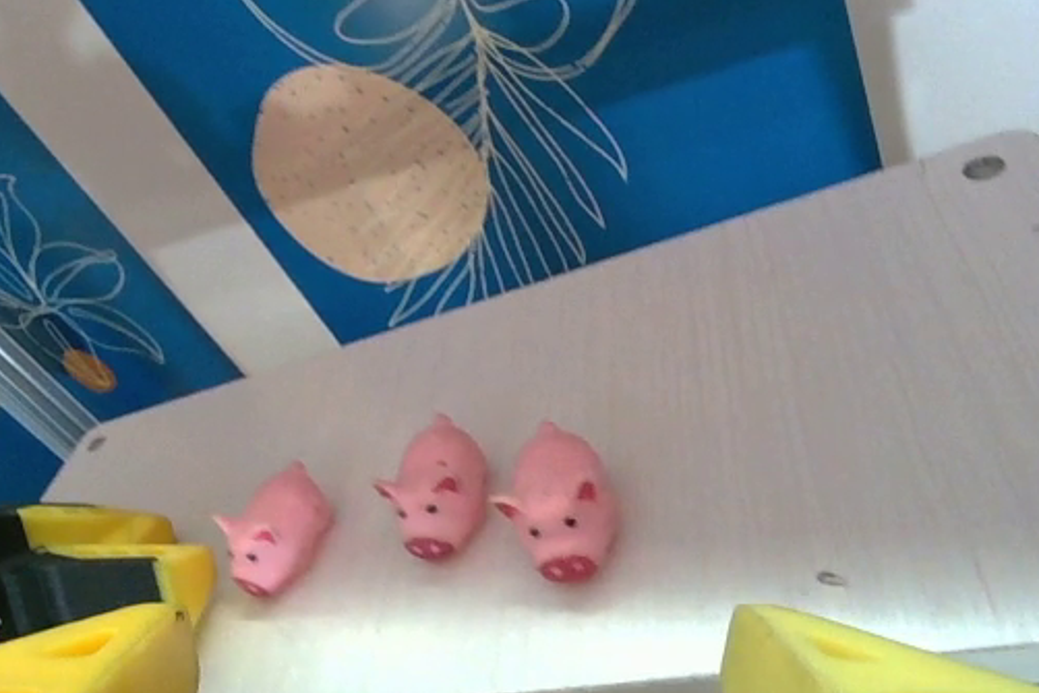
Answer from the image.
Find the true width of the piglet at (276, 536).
42 mm
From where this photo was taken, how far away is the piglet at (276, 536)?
292 mm
